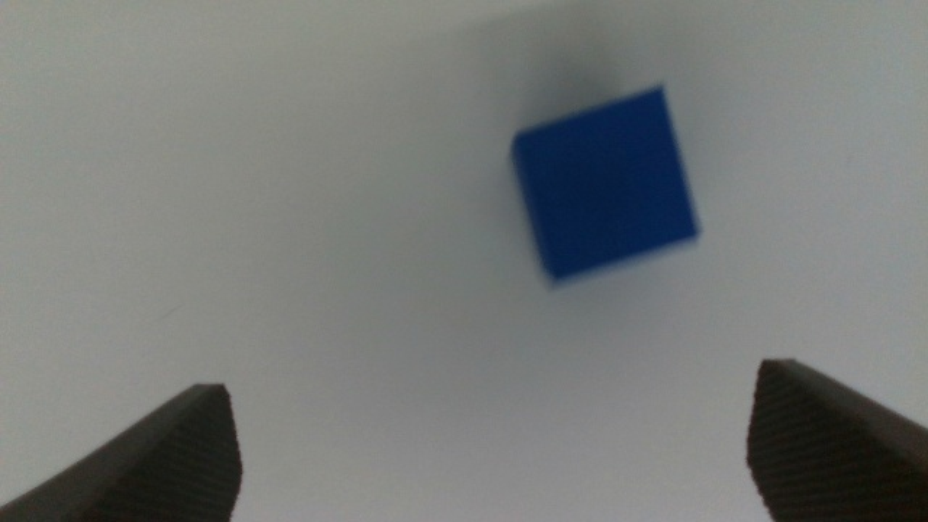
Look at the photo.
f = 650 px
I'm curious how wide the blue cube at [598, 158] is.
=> 0.051 m
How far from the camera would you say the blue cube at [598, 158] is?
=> 0.211 m
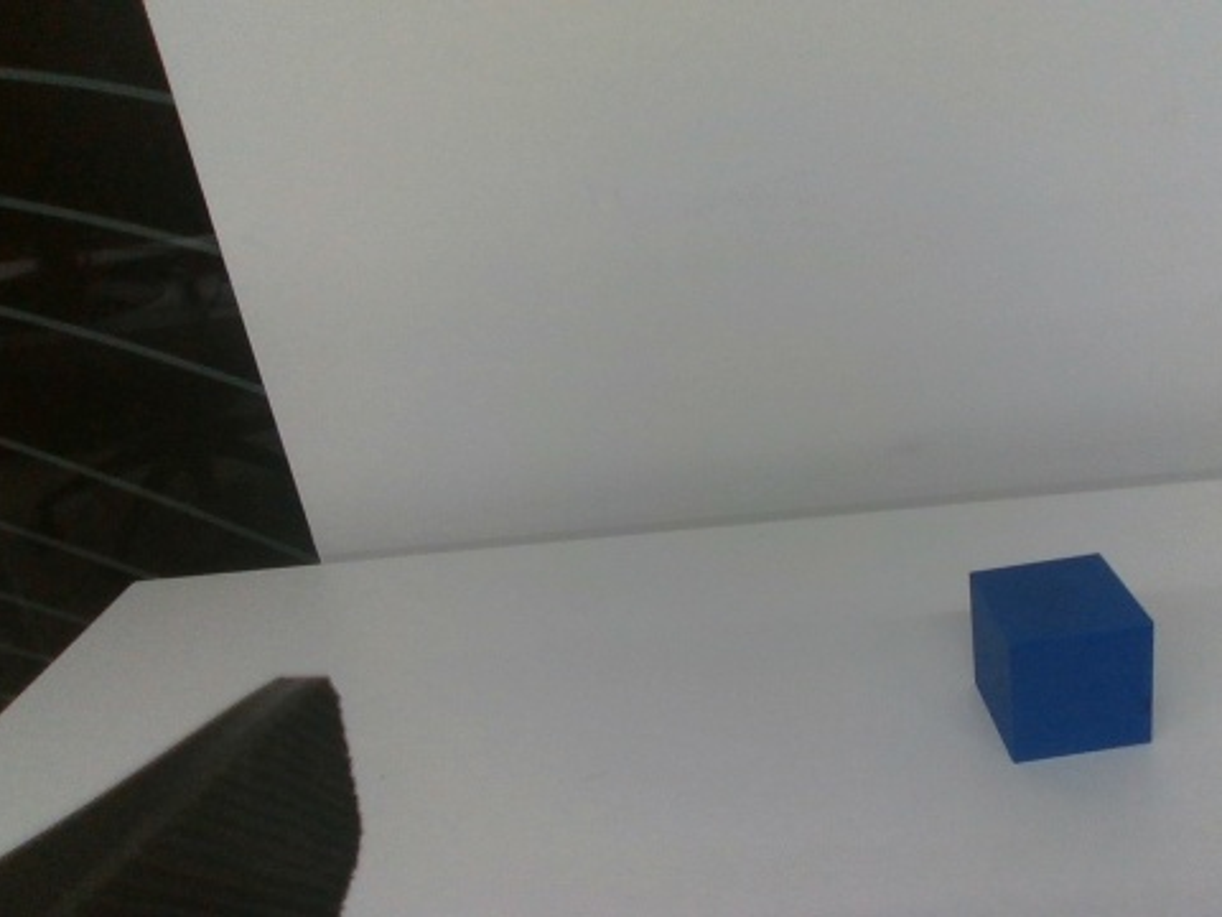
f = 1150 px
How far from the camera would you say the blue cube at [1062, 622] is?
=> 0.395 m
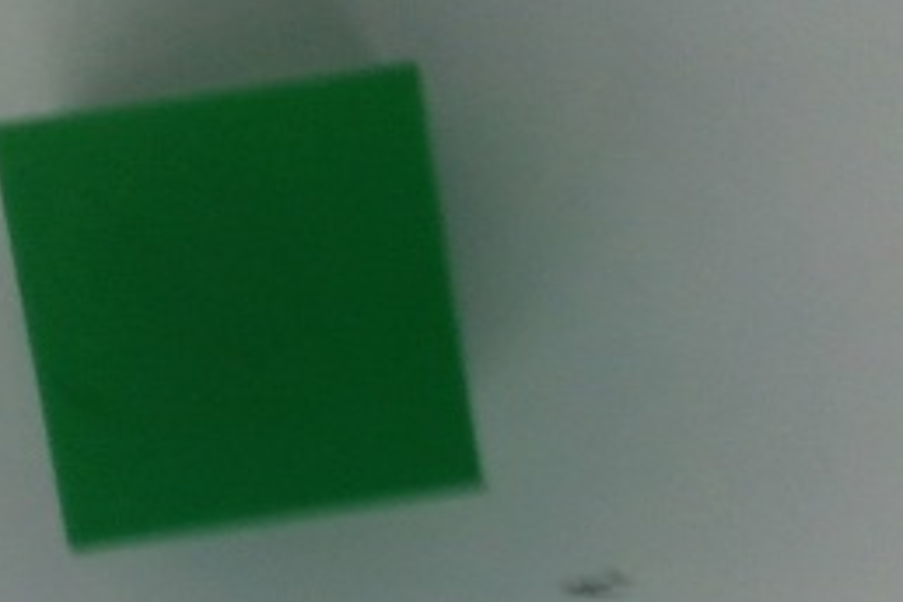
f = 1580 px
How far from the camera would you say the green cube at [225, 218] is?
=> 0.175 m
